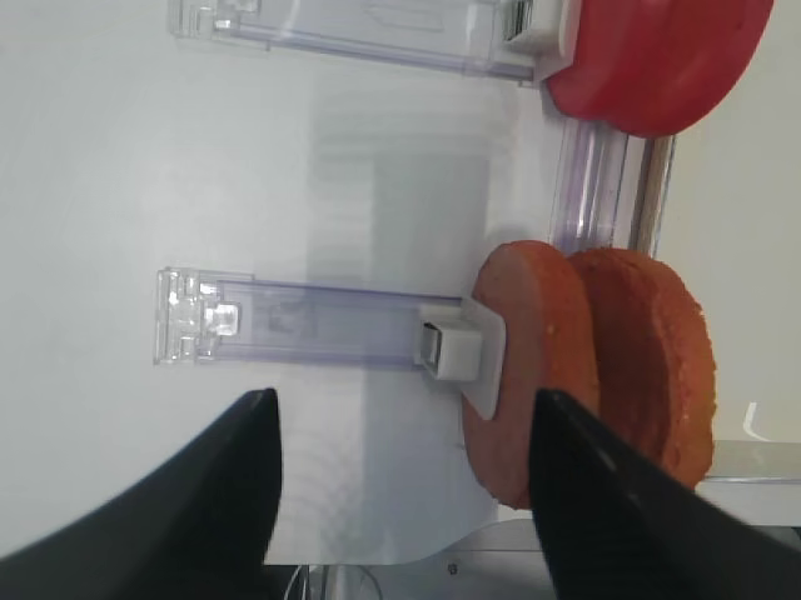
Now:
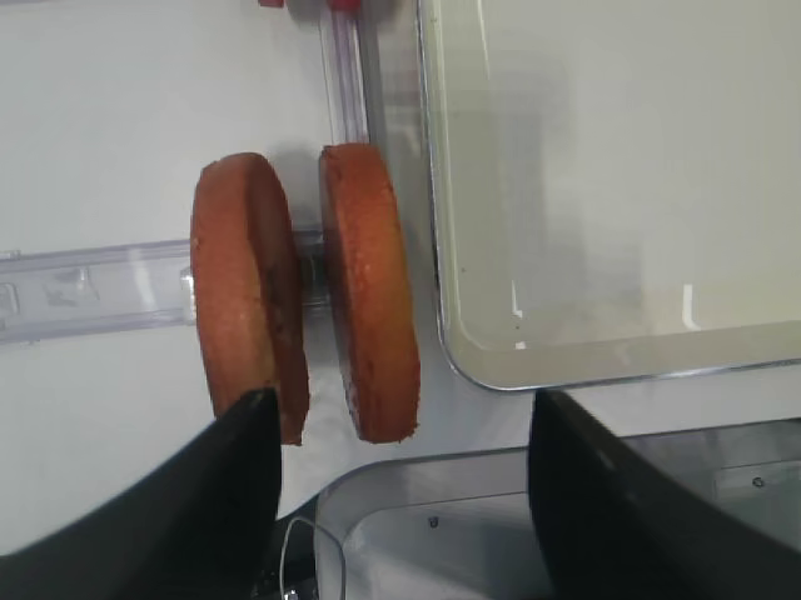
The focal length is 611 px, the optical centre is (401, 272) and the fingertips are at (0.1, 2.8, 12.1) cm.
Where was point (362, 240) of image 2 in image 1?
[683, 351]
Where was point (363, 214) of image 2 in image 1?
[681, 327]
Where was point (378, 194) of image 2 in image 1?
[691, 311]
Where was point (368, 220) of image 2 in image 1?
[691, 334]
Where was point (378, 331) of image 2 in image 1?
[690, 430]
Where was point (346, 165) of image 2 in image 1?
[654, 278]
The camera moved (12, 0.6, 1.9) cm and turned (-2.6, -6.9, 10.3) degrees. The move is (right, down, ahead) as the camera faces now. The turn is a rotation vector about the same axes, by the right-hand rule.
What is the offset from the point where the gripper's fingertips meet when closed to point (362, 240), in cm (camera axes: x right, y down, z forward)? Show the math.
Match in image 1: (683, 351)
Lens distortion: small
With the camera's turn undone = (683, 351) rotated by (2.6, 6.9, -10.3) degrees = (785, 266)
Disparity in x = 785 - 362 = 423 px
Pixels from centre = 785 - 401 = 384 px
Depth = (focal length * move right - pixels from centre * move ahead) / disparity = (611 * 12 - 384 * 1.9) / 423 = (7332 - 729.6) / 423 = 6602.4 / 423 = 15.6 cm
Right of the camera = (x - centre x) * depth / focal length = (362 - 401) * 15.6 / 611 = -1.0 cm
Down from the camera = (y - centre y) * depth / focal length = (240 - 272) * 15.6 / 611 = -0.8 cm
From the fingertips = (right, down, depth) - fingertips = (-1.0, -0.8, 15.6) - (0.1, 2.8, 12.1) = (-1.1, -3.6, 3.5) cm
Between the fingers? no
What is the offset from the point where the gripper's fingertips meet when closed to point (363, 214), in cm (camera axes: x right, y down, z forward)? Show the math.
Match in image 1: (681, 327)
Lens distortion: small
With the camera's turn undone = (681, 327) rotated by (2.6, 6.9, -10.3) degrees = (778, 241)
Disparity in x = 778 - 363 = 415 px
Pixels from centre = 778 - 401 = 377 px
Depth = (focal length * move right - pixels from centre * move ahead) / disparity = (611 * 12 - 377 * 1.9) / 415 = (7332 - 716.3) / 415 = 6615.7 / 415 = 15.9 cm
Right of the camera = (x - centre x) * depth / focal length = (363 - 401) * 15.9 / 611 = -1.0 cm
Down from the camera = (y - centre y) * depth / focal length = (214 - 272) * 15.9 / 611 = -1.5 cm
From the fingertips = (right, down, depth) - fingertips = (-1.0, -1.5, 15.9) - (0.1, 2.8, 12.1) = (-1.1, -4.3, 3.8) cm
Between the fingers? no
